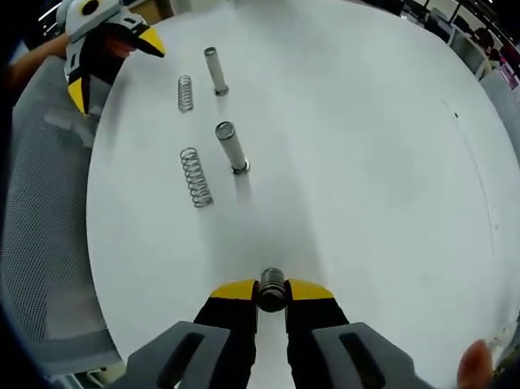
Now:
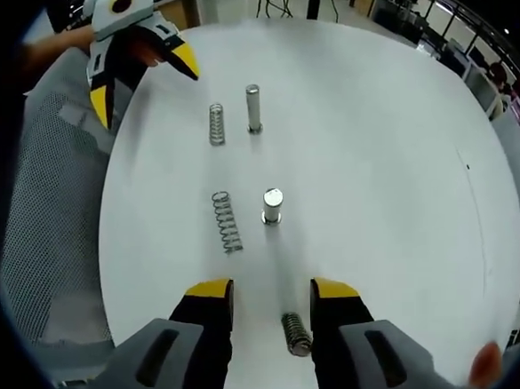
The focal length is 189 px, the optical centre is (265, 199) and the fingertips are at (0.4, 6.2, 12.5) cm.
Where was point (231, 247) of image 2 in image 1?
[201, 202]
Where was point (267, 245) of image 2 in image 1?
[237, 196]
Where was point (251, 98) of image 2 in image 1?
[210, 60]
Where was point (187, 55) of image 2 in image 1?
[152, 37]
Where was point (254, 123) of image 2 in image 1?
[219, 86]
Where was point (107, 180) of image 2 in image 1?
[90, 170]
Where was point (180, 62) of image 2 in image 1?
[147, 44]
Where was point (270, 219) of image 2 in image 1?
[238, 168]
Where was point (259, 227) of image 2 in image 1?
[228, 179]
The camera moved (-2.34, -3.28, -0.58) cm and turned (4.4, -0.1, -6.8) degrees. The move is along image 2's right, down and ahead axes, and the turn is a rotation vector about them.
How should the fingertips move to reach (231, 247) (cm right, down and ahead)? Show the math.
Match in image 1: (201, 202)
Lens distortion: small
Without the rotation = (201, 202) rotated by (-4.4, 0.1, 6.8) degrees = (200, 209)
Shift in y = 209 − 247 = -38 px
Pixels from centre = 209 − 199 = 10 px
Depth = (focal length × move down − pixels from centre × move ahead) / shift = (189 × (-3.28) − 10 × (-0.58)) / (-38) = (-619.92 − (-5.8)) / (-38) = -614.12 / (-38) = 16.2 cm
Right of the camera ≈ -3.0 cm
Down from the camera ≈ 4.3 cm
Offset = (right, down, depth) − fingertips = (-3.0, 4.3, 16.2) − (0.4, 6.2, 12.5) = (-3.4, -1.9, 3.7) cm
Would the fingertips close on that exact spot? no
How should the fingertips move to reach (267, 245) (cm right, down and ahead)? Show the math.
Match in image 1: (237, 196)
Lens distortion: small
Without the rotation = (237, 196) rotated by (-4.4, 0.1, 6.8) degrees = (237, 207)
Shift in y = 207 − 245 = -38 px
Pixels from centre = 207 − 199 = 8 px
Depth = (focal length × move down − pixels from centre × move ahead) / shift = (189 × (-3.28) − 8 × (-0.58)) / (-38) = (-619.92 − (-4.64)) / (-38) = -615.28 / (-38) = 16.2 cm
Right of the camera = (x − centre x) × depth / focal length = (267 − 265) × 16.2 / 189 = 0.2 cm
Down from the camera = (y − centre y) × depth / focal length = (245 − 199) × 16.2 / 189 = 3.9 cm
Offset = (right, down, depth) − fingertips = (0.2, 3.9, 16.2) − (0.4, 6.2, 12.5) = (-0.2, -2.3, 3.7) cm
Would the fingertips close on that exact spot? no
